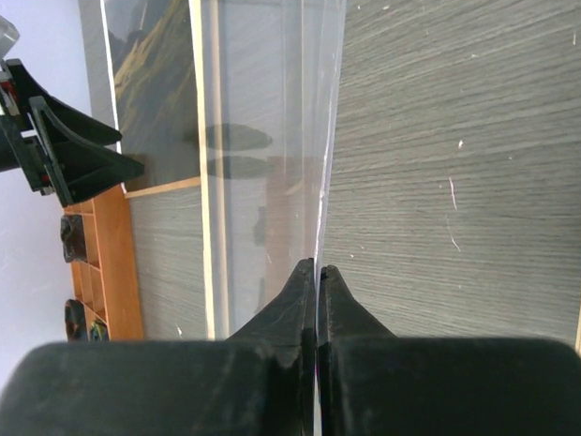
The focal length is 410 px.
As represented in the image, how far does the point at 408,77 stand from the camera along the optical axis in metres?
0.215

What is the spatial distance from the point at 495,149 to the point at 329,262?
137 millimetres

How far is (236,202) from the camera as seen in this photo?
0.374 m

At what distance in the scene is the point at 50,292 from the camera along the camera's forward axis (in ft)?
2.673

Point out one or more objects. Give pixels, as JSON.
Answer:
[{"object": "pane", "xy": [262, 133]}]

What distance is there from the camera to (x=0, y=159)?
0.381 m

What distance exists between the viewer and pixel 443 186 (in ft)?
0.670

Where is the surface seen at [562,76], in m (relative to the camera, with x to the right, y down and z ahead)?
(0.111, -0.058, 0.155)

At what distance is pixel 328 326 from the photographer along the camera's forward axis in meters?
0.085

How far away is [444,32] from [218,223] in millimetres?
268

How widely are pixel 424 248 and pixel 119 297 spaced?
1.779ft

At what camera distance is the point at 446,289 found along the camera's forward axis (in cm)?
20.8

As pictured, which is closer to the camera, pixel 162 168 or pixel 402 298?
pixel 402 298

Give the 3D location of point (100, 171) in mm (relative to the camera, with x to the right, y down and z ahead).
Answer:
(-184, -46, 413)

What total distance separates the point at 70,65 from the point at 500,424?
3.097 ft

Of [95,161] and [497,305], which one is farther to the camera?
[95,161]

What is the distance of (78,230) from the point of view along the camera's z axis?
694 mm

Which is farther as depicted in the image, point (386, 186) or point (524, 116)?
point (386, 186)
